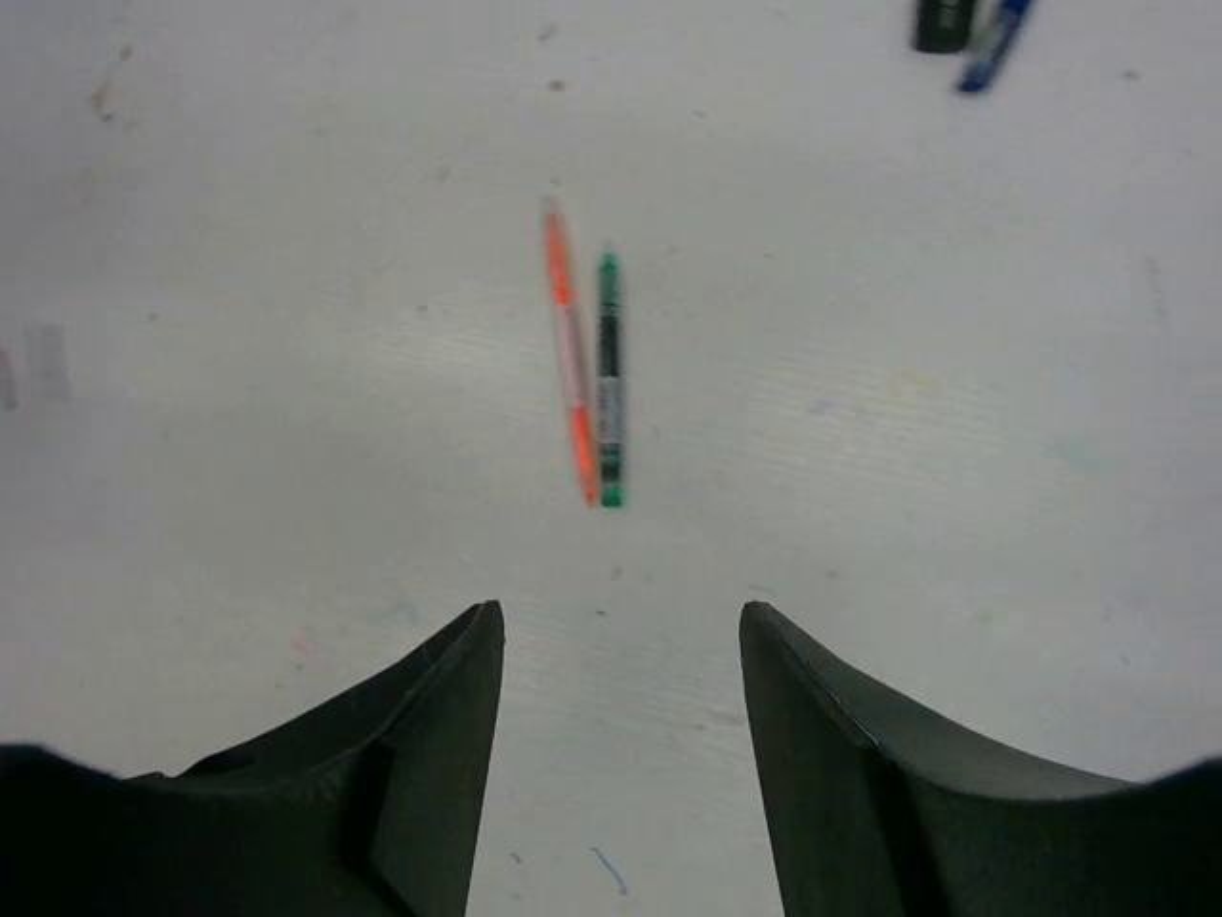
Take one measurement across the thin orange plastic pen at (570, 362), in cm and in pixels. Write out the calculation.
Actual span ≈ 14.5 cm
Opposite edges: (551, 198), (588, 504)
Span in the image = √((588 - 551)² + (504 - 198)²) = 308 px
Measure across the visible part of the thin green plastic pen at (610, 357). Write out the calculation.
Actual span ≈ 11.6 cm
Opposite edges: (610, 253), (610, 505)
Span in the image = 505 - 253 = 252 px
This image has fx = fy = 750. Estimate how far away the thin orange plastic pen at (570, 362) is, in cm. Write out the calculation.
Distance from the camera = focal length · actual span / span in the image = 750 · 14.5 / 308 = 35.3 cm
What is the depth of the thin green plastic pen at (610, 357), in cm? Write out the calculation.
Distance from the camera = focal length · actual span / span in the image = 750 · 11.6 / 252 = 34.5 cm
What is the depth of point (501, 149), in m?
0.361
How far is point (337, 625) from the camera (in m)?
0.371
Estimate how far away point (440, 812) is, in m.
0.098
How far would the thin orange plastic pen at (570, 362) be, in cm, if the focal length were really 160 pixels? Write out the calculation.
Distance from the camera = focal length · actual span / span in the image = 160 · 14.5 / 308 = 7.5 cm
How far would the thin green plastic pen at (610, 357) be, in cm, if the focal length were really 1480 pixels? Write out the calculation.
Distance from the camera = focal length · actual span / span in the image = 1480 · 11.6 / 252 = 68.1 cm
